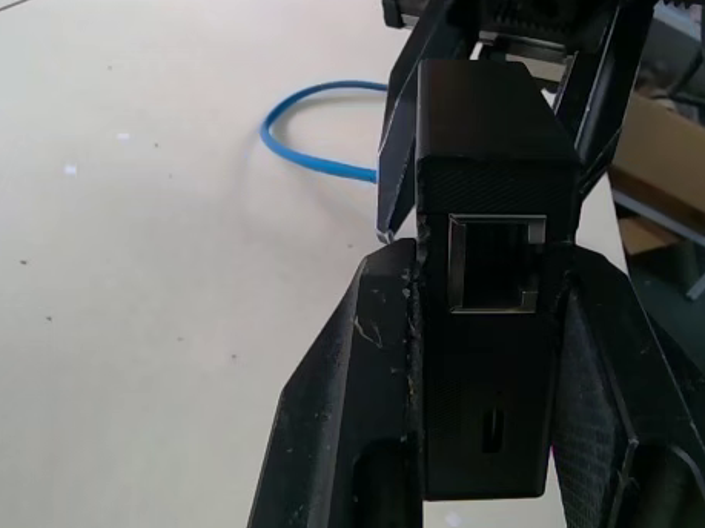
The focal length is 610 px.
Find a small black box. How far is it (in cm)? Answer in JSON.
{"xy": [484, 300], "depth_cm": 8.2}
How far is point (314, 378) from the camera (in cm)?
6.7
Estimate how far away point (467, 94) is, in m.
0.10
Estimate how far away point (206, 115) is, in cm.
32.0
